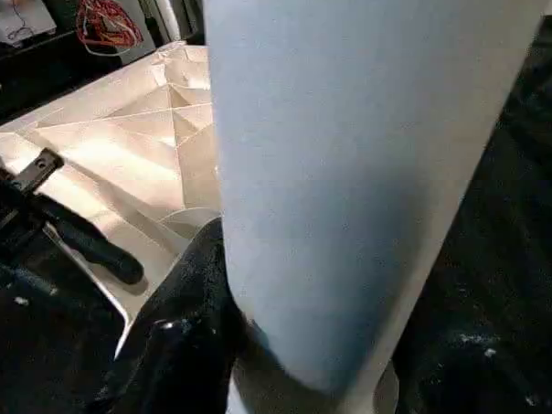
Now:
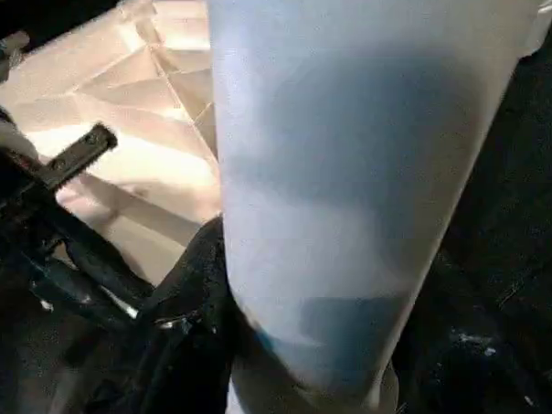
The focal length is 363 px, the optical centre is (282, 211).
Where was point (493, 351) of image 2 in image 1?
on the gripper
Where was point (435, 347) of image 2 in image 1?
on the gripper
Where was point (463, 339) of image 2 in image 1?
on the gripper
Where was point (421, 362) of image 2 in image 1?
on the gripper
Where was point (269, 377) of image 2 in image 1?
on the gripper
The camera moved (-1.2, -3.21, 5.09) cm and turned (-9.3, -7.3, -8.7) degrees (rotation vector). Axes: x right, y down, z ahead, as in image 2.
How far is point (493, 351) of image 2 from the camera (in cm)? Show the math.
Match in image 1: it moves with the camera, so can't triangulate
Estimated depth ≈ 5.7 cm
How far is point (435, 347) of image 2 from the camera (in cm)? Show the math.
Match in image 1: it moves with the camera, so can't triangulate
Estimated depth ≈ 6.4 cm
